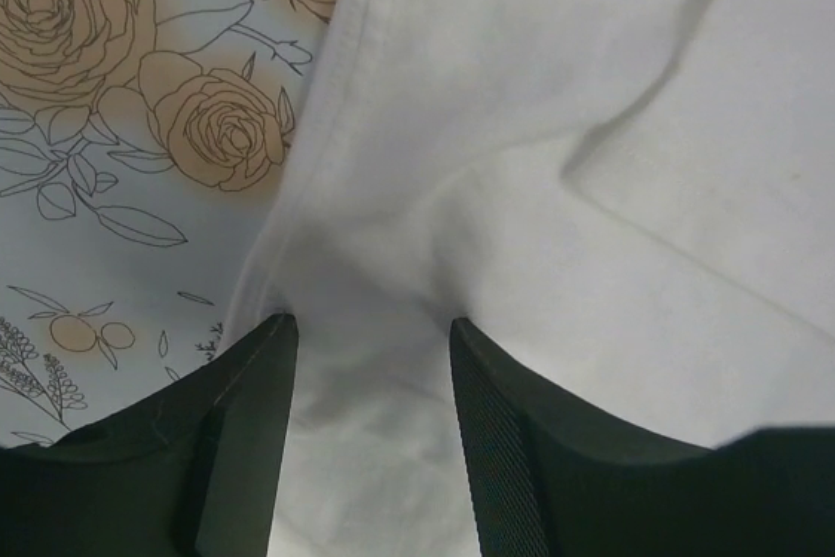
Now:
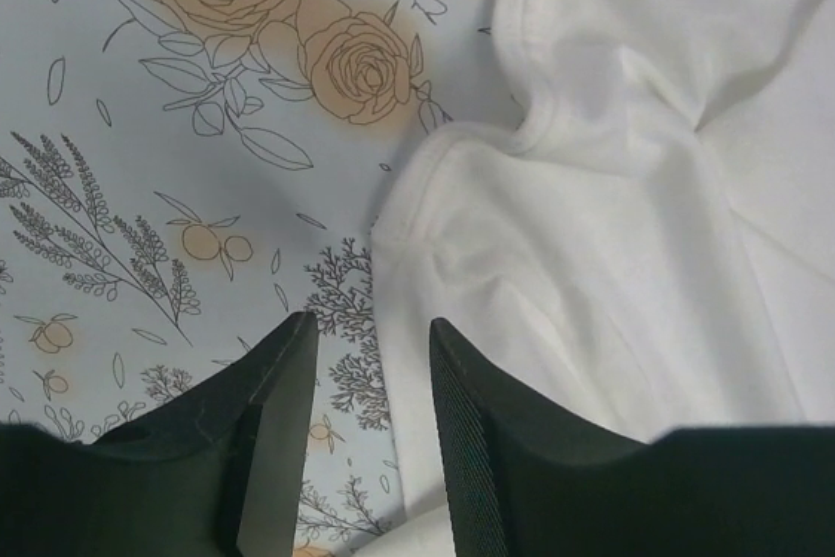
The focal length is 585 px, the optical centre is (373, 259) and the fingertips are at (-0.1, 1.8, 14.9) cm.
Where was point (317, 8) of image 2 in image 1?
[161, 68]
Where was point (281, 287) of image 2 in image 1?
[174, 370]
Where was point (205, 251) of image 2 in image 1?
[80, 342]
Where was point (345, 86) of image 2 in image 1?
[209, 152]
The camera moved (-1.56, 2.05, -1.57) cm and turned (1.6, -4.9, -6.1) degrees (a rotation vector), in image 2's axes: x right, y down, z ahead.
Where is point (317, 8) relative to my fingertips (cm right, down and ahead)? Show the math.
Same point in image 1: (161, 68)
Lens distortion: small
Without the rotation = (161, 68) rotated by (-1.6, 4.9, 6.1) degrees = (237, 72)
Disparity in x = 237 - 317 = -80 px
Pixels from centre = 237 - 373 = -136 px
Depth = (focal length * move right - pixels from centre * move ahead) / disparity = (585 * (-1.56) - (-136) * (-1.57)) / (-80) = (-912.6 - 213.52) / (-80) = -1126.12 / (-80) = 14.1 cm
Right of the camera = (x - centre x) * depth / focal length = (317 - 373) * 14.1 / 585 = -1.3 cm
Down from the camera = (y - centre y) * depth / focal length = (8 - 259) * 14.1 / 585 = -6.0 cm
Offset = (right, down, depth) - fingertips = (-1.3, -6.0, 14.1) - (-0.1, 1.8, 14.9) = (-1.2, -7.8, -0.8) cm
Would closing now pinch that exact spot? no
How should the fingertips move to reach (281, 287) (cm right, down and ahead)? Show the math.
Same point in image 1: (174, 370)
Lens distortion: small
Without the rotation = (174, 370) rotated by (-1.6, 4.9, 6.1) degrees = (216, 365)
Disparity in y = 365 - 287 = 78 px
Pixels from centre = 365 - 259 = 106 px
Depth = (focal length * move down - pixels from centre * move ahead) / disparity = (585 * 2.05 - 106 * (-1.57)) / 78 = (1199.25 - (-166.42)) / 78 = 1365.67 / 78 = 17.5 cm
Right of the camera = (x - centre x) * depth / focal length = (281 - 373) * 17.5 / 585 = -2.8 cm
Down from the camera = (y - centre y) * depth / focal length = (287 - 259) * 17.5 / 585 = 0.8 cm
Offset = (right, down, depth) - fingertips = (-2.8, 0.8, 17.5) - (-0.1, 1.8, 14.9) = (-2.7, -1.0, 2.6) cm
Would closing now pinch that exact spot? no
